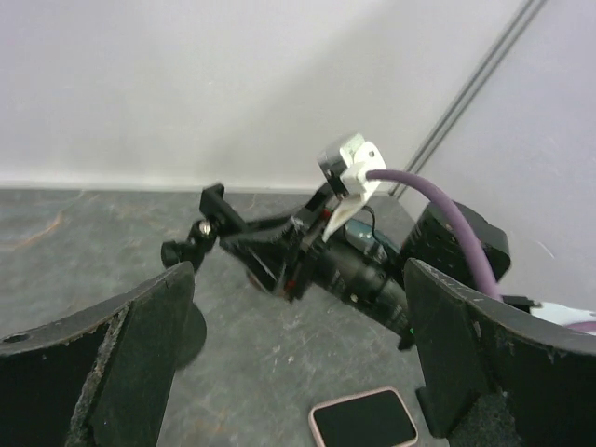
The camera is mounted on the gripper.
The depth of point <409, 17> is 646mm.
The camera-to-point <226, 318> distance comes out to 513mm.
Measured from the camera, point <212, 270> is 565mm away.
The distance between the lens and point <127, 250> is 526mm.
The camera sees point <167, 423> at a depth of 392mm.
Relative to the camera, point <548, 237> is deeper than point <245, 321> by 204mm.
